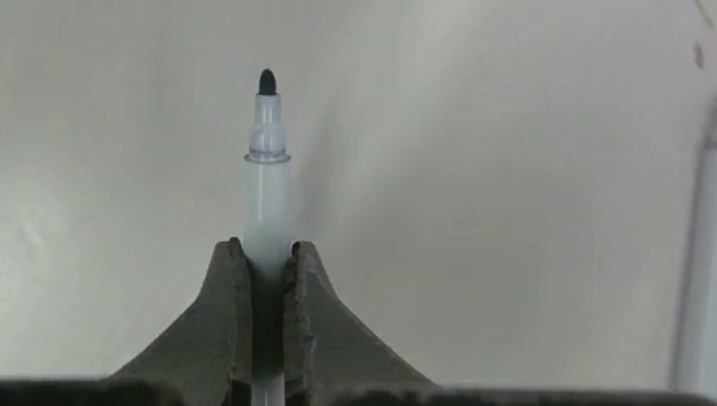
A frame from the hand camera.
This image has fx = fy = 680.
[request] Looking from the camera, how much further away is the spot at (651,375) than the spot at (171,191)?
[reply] 2.6 centimetres
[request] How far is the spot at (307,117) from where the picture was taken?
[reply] 17.6 centimetres
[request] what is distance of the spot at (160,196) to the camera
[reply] 16.7 centimetres
